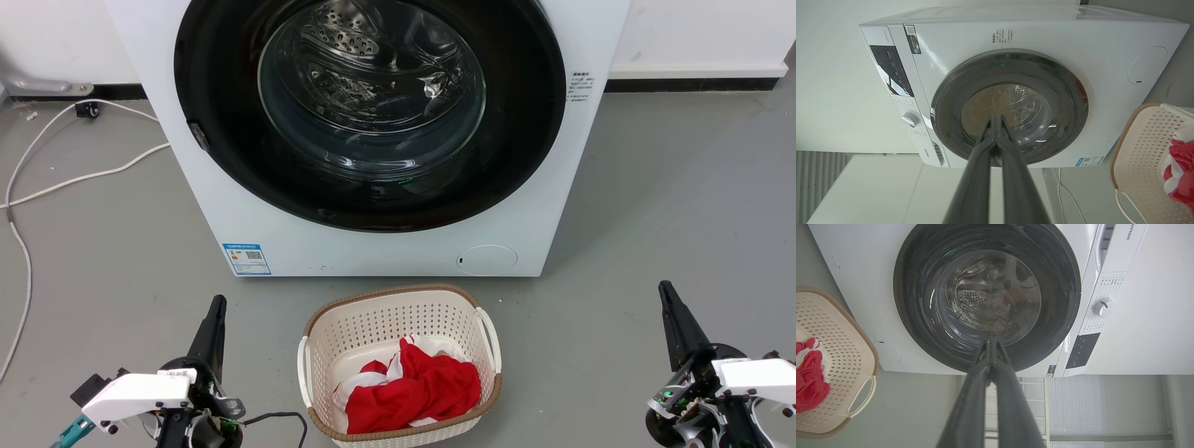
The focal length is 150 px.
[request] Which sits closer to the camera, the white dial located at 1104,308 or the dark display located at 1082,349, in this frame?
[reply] That's the white dial.
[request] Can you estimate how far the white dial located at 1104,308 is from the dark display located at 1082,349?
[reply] Close to 17.4 centimetres.
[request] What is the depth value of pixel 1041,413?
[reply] Pixel 1041,413 sits about 201.8 centimetres away.
